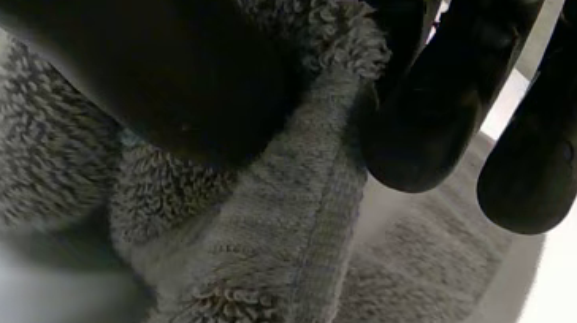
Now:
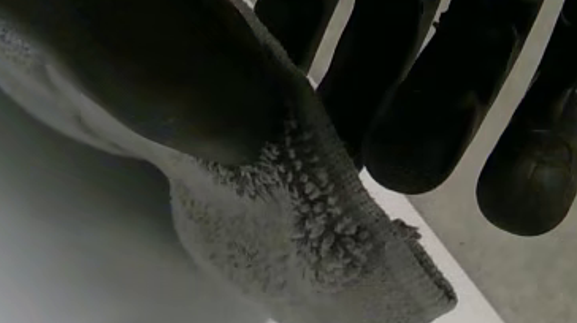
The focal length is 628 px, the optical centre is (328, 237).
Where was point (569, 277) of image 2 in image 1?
out of view
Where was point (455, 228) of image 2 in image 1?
out of view
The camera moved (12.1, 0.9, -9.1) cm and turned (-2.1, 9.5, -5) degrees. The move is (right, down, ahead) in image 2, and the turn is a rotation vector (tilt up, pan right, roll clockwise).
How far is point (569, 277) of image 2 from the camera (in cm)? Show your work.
Same point in image 1: out of view, so can't triangulate
Depth ≈ 67.6 cm
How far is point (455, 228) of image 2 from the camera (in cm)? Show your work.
Same point in image 1: out of view, so can't triangulate
Depth ≈ 71.6 cm
